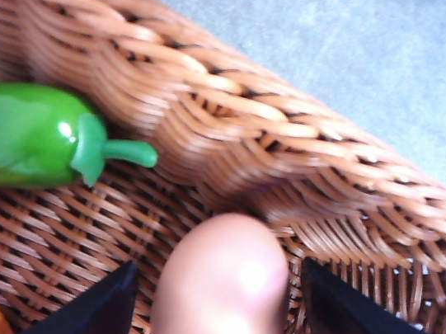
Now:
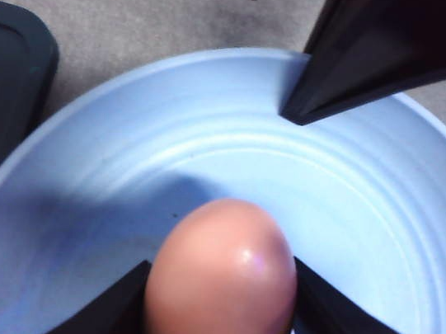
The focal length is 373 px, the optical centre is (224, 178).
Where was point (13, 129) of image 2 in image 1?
out of view
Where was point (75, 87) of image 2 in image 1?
out of view
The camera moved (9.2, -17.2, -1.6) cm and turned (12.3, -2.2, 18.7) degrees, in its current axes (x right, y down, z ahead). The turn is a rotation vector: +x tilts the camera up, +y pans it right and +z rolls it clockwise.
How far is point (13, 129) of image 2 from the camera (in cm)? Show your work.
Same point in image 1: out of view, so can't triangulate
Depth by eye ≈ 19.4 cm
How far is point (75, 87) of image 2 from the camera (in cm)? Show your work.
Same point in image 1: out of view, so can't triangulate
Depth by eye ≈ 20.4 cm
